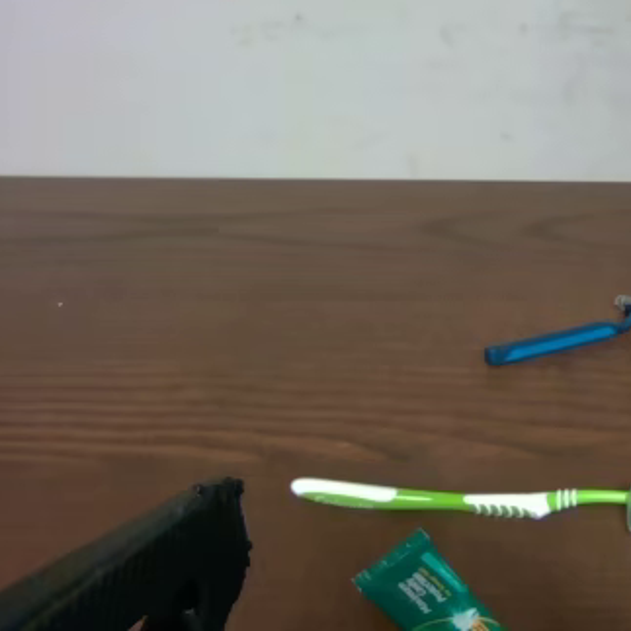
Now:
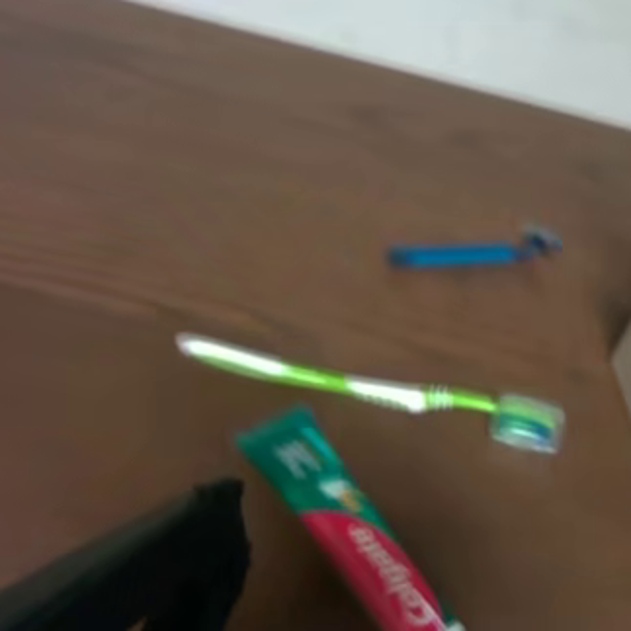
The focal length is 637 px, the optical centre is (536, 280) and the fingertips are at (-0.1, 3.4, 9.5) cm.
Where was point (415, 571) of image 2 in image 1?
out of view
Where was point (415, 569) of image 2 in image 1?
out of view
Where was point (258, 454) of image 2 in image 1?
[378, 592]
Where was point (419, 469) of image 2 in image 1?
[554, 581]
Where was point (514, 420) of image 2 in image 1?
out of view
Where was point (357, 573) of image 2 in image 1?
out of view
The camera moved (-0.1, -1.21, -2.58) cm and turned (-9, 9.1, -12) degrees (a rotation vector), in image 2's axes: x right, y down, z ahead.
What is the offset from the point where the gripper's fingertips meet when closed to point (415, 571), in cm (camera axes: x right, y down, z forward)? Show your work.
Same point in image 1: out of view, so can't triangulate
Depth by eye ≈ 25.0 cm
Right of the camera = (x - centre x) × depth / focal length = (415 - 536) × 25.0 / 637 = -4.7 cm
Down from the camera = (y - centre y) × depth / focal length = (571 - 280) × 25.0 / 637 = 11.4 cm
From the fingertips = (right, down, depth) - fingertips = (-4.7, 11.4, 25.0) - (-0.1, 3.4, 9.5) = (-4.6, 8.0, 15.5) cm
Between the fingers? no
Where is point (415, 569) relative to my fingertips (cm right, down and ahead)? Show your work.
Same point in image 1: out of view, so can't triangulate
Depth by eye ≈ 25.1 cm
Right of the camera = (x - centre x) × depth / focal length = (415 - 536) × 25.1 / 637 = -4.8 cm
Down from the camera = (y - centre y) × depth / focal length = (569 - 280) × 25.1 / 637 = 11.4 cm
From the fingertips = (right, down, depth) - fingertips = (-4.8, 11.4, 25.1) - (-0.1, 3.4, 9.5) = (-4.7, 8.0, 15.6) cm
Between the fingers? no
